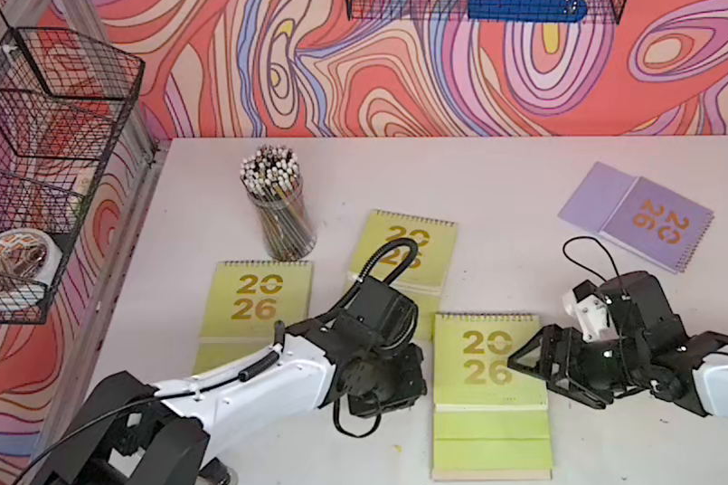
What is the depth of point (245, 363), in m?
0.566
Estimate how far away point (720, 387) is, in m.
0.617
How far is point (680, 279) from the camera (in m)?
1.042
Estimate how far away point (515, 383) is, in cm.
89.4
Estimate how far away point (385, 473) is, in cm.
85.5
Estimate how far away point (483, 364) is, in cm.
90.8
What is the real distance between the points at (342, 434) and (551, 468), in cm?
28.3
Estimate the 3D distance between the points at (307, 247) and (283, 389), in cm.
51.3
